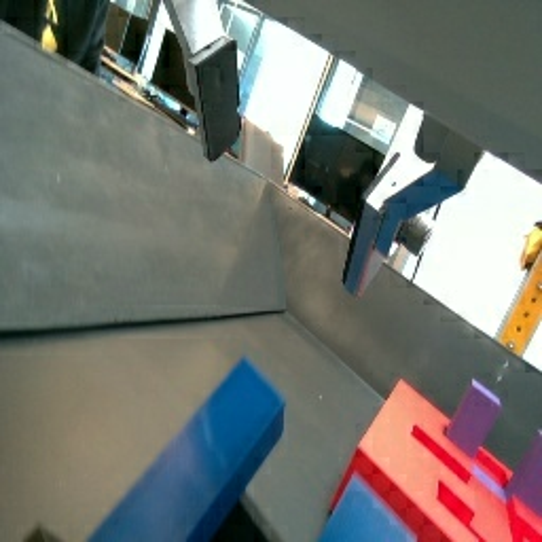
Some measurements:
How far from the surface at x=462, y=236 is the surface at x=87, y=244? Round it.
I'd say 77 inches.
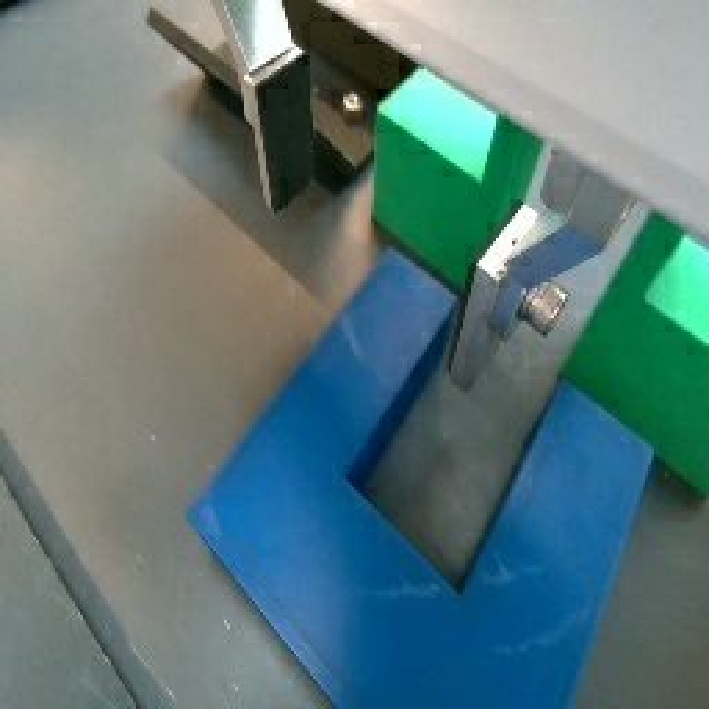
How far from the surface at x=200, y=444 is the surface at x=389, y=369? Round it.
I'd say 3 inches.
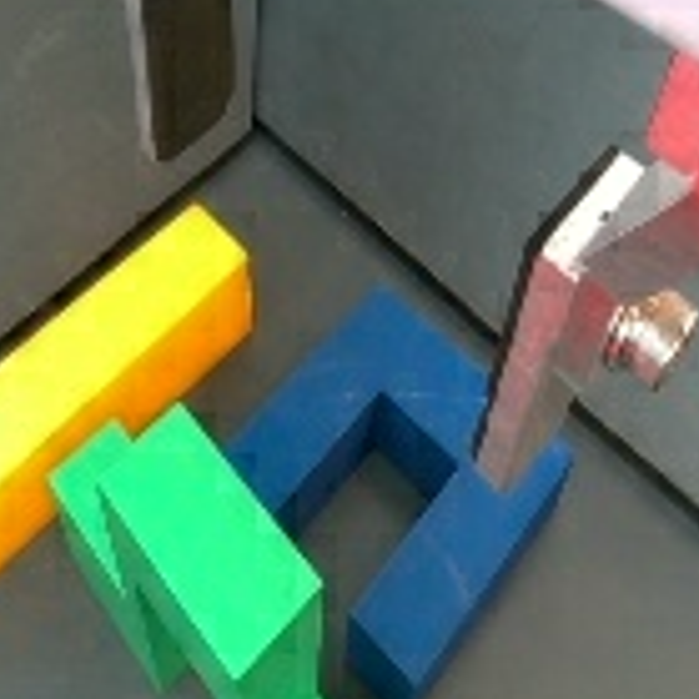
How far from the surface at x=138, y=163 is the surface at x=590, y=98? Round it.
I'd say 8 inches.
